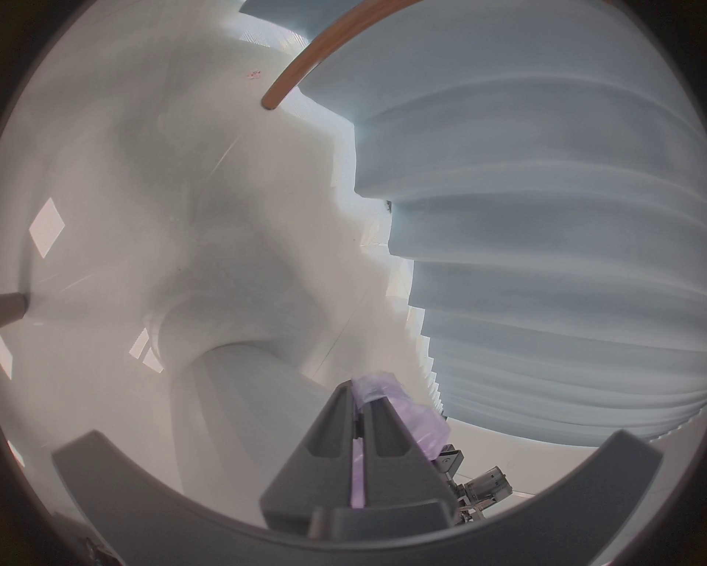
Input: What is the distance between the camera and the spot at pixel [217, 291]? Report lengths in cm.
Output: about 21 cm
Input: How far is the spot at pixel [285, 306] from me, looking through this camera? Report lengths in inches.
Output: about 11 in
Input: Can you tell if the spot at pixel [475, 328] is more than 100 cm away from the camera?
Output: no
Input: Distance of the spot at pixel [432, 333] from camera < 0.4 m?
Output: no
